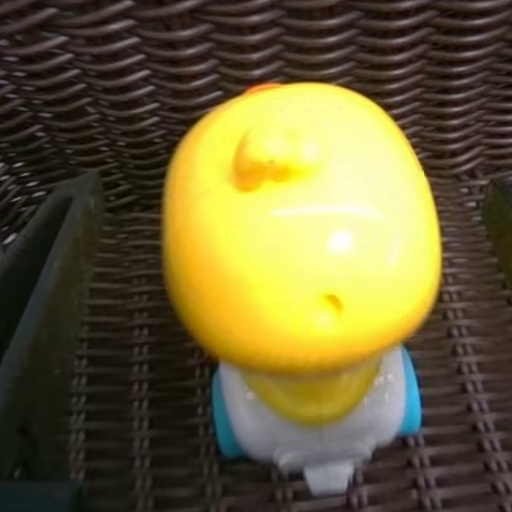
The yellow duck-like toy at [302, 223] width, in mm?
It measures about 45mm.
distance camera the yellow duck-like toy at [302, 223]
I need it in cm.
8.9cm.
